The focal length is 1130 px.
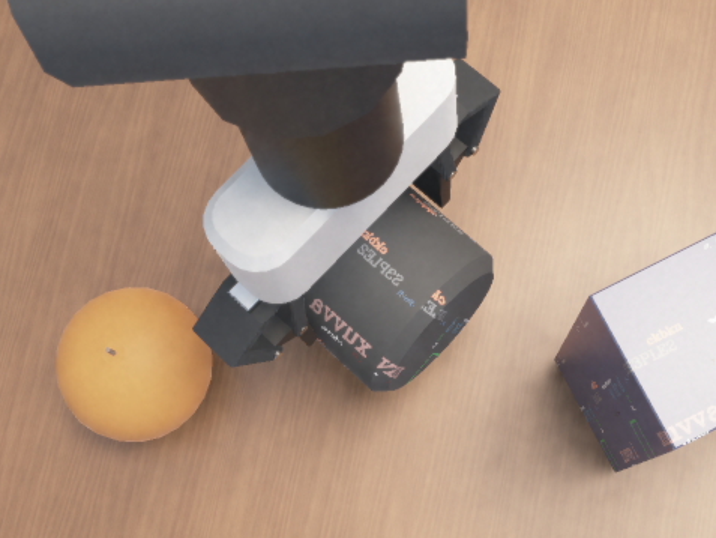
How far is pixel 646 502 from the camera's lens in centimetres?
57.0

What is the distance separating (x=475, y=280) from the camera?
499 mm

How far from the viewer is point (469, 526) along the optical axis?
1.885 ft

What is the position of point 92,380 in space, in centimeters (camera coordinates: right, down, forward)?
(-12.7, 5.3, 53.8)

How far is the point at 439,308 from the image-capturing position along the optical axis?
0.487 meters

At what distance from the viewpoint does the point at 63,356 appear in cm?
54.9

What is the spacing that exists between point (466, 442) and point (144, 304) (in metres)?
0.179

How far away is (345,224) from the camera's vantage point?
410mm

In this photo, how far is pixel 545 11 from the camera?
635 millimetres

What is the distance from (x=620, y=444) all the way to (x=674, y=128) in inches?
7.50

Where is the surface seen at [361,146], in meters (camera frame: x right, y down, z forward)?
(0.001, -0.038, 0.346)

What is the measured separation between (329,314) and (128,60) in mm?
266

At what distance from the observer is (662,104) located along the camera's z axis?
0.617 metres

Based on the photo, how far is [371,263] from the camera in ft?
1.611

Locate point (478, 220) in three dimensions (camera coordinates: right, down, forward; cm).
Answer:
(6.5, -2.6, 61.1)
